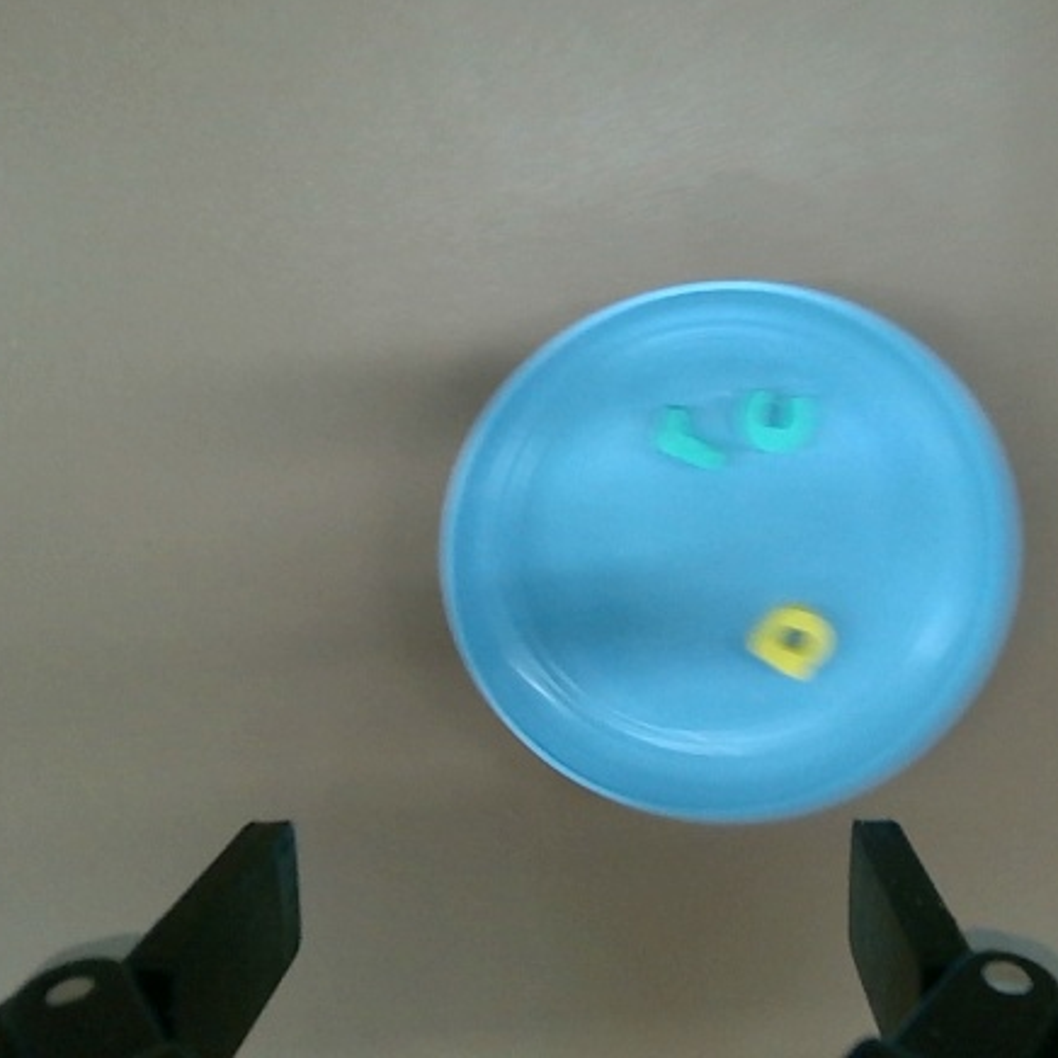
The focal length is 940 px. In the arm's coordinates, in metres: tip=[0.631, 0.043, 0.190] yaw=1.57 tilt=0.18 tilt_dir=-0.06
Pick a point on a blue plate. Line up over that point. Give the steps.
Blue plate: pixel (734, 537)
Spot straight below the gripper: (612, 520)
Gap right in the picture ≈ 0.045 m
Gap up in the picture ≈ -0.008 m
Picture right, in the arm's axes = (cos(yaw), sin(yaw)) = (cos(1.57), sin(1.57)) = (0.001, 1.000)
Picture up, in the arm's axes = (-sin(yaw), cos(yaw)) = (-1.000, 0.001)
Move = gap right × picture right + gap up × picture up = 0.045 × (0.001, 1.000) + (-0.008) × (-1.000, 0.001) = (0.008, 0.045) m
New position = tip + move = (0.631, 0.043) + (0.008, 0.045) = (0.639, 0.088) m
Distance to move = √(0.008² + 0.045²) = 0.046 m
Already lined up (within 0.02 m)? 0.046 ≥ 0.02, so no
